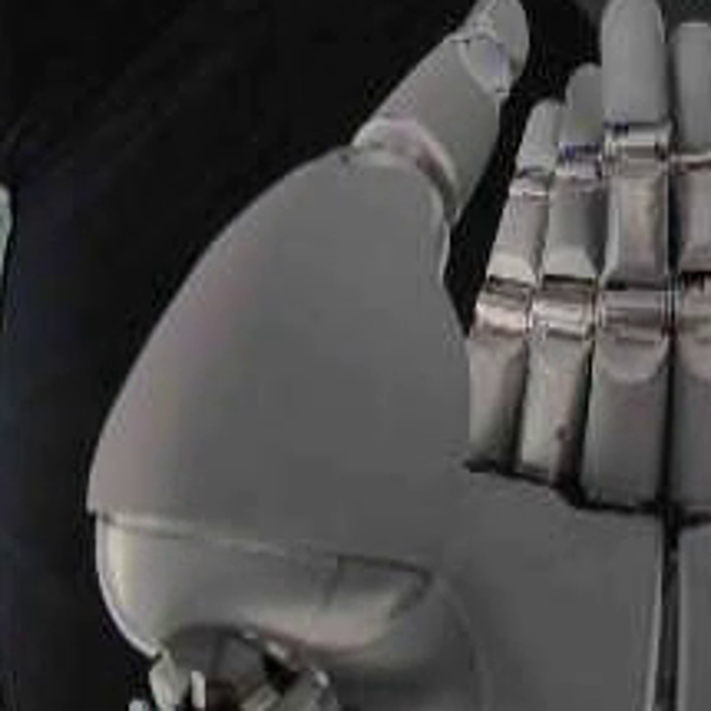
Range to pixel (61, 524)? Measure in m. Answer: 1.134
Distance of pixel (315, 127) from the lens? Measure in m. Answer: 0.813
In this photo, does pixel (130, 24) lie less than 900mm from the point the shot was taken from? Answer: no
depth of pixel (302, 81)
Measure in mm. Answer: 843
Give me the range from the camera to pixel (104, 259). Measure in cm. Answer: 113.4
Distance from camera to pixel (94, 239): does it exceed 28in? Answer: yes
